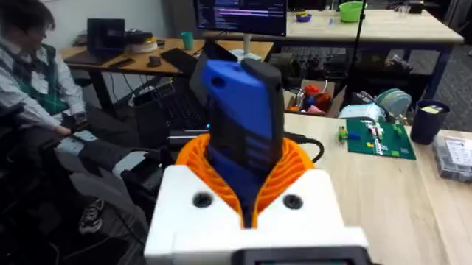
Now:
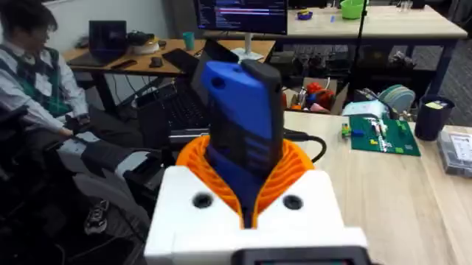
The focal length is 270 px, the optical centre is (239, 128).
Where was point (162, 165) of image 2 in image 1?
[160, 165]
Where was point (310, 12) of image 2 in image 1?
[309, 15]
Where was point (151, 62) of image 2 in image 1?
[149, 62]
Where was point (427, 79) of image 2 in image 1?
[423, 84]
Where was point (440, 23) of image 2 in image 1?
[437, 28]
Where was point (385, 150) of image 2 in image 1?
[381, 153]
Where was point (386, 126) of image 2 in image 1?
[382, 130]
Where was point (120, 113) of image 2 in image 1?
[117, 112]
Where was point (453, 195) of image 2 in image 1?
[447, 198]
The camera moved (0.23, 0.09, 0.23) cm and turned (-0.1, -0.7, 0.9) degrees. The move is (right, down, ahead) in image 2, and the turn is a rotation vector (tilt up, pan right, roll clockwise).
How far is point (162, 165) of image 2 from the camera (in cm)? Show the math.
In image 1: (160, 165)
Lens distortion: small
Corrected for the turn = (160, 165) rotated by (0.1, 0.7, -0.9) degrees = (164, 166)
Disparity in x = 164 - 162 = 2 px, too small to triangulate
Depth ≈ 40.5 cm
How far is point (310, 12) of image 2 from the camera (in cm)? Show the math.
In image 1: (309, 15)
Lens distortion: small
Corrected for the turn = (309, 15) rotated by (0.1, 0.7, -0.9) degrees = (311, 13)
Disparity in x = 311 - 310 = 1 px, too small to triangulate
Depth ≈ 233.1 cm
